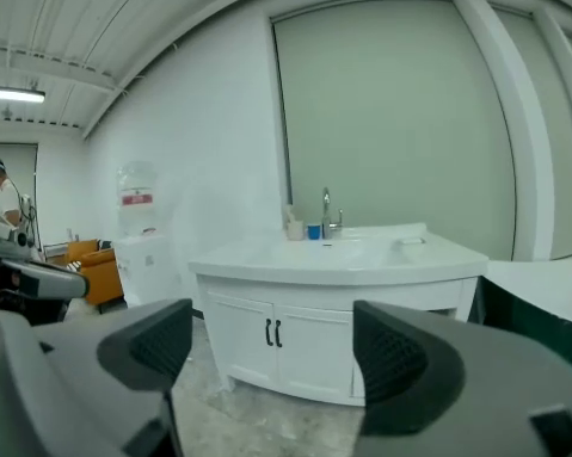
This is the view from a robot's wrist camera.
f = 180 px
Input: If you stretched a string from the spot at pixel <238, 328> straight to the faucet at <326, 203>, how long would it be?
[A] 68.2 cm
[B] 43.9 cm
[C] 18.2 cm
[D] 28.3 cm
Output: [A] 68.2 cm
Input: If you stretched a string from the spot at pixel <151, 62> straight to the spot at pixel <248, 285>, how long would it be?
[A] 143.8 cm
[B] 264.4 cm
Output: [B] 264.4 cm
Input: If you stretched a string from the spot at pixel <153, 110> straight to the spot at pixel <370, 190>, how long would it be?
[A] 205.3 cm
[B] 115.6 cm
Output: [A] 205.3 cm
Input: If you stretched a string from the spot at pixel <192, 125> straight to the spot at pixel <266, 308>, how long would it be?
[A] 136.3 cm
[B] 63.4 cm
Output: [A] 136.3 cm
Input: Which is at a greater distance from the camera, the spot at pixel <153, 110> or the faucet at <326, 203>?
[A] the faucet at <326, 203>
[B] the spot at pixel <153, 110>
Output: [B] the spot at pixel <153, 110>
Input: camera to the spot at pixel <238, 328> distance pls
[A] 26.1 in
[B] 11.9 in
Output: [A] 26.1 in
